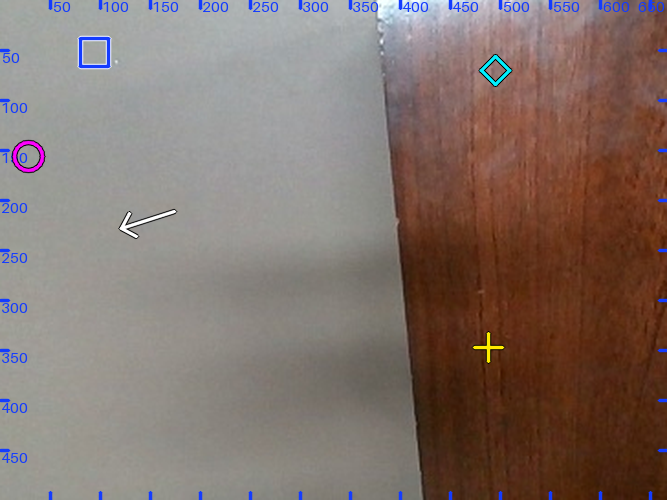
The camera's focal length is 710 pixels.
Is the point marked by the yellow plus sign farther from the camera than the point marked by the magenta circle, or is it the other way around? The point marked by the magenta circle lies farther out.
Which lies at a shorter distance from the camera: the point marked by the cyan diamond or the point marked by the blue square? I'd say the point marked by the cyan diamond.
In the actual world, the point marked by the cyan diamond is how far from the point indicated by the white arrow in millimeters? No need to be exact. Close to 349 mm.
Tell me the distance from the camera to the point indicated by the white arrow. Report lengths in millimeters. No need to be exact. I'd estimate 563 mm.
